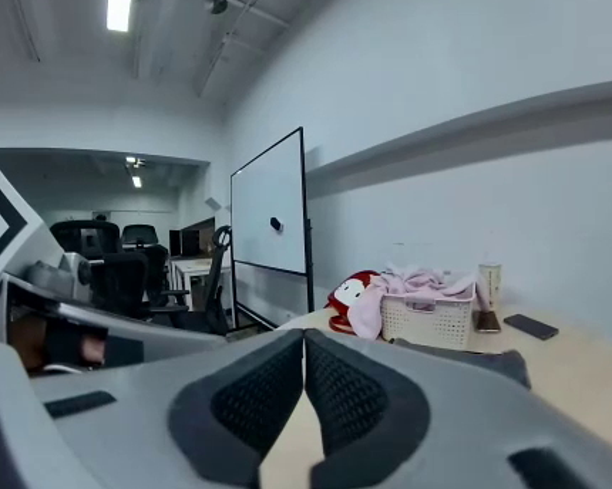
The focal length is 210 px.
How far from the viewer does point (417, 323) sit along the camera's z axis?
49.5 centimetres

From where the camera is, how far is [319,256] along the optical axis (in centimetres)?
154.4

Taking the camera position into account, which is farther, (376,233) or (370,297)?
(376,233)

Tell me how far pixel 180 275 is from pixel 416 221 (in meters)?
2.381

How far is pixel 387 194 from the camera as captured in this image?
1090 mm

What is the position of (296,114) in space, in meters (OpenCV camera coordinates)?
(-0.068, -0.972, 1.430)

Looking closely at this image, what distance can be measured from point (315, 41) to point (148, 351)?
1.934 meters

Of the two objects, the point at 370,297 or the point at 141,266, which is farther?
the point at 141,266

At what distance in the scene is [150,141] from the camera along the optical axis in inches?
83.50

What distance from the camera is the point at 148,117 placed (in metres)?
2.082

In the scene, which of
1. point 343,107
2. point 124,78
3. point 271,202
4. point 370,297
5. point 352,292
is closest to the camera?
point 370,297

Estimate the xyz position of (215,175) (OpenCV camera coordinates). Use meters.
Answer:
(-1.240, -0.931, 2.697)

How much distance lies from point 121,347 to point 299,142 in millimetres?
1318

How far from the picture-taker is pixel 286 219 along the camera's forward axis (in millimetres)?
1350

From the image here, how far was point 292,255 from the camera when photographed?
1.315 meters

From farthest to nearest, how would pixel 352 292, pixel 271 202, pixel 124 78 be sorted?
pixel 124 78 → pixel 271 202 → pixel 352 292

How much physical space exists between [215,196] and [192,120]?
3.797 feet

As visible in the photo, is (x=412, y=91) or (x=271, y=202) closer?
(x=412, y=91)

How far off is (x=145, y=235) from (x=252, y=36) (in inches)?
89.33

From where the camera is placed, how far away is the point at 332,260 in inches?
56.84

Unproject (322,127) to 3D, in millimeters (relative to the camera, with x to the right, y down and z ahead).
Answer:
(106, -741, 1235)

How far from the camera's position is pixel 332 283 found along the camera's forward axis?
1.458 metres

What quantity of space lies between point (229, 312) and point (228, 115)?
2727mm
